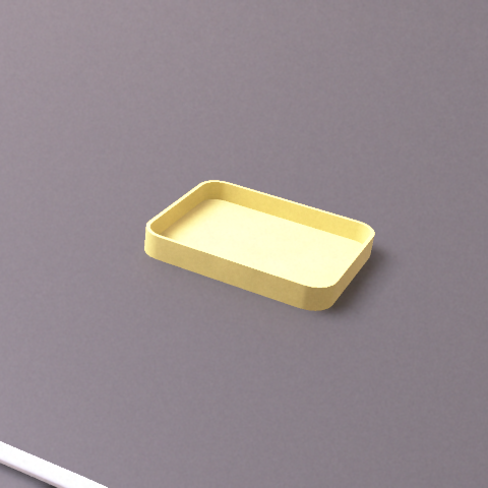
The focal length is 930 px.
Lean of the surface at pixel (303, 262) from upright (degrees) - 90 degrees
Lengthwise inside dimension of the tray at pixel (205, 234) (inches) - 4 in
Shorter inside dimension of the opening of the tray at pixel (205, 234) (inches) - 3 in
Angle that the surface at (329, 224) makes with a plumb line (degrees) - 0 degrees
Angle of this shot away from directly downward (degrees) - 62 degrees
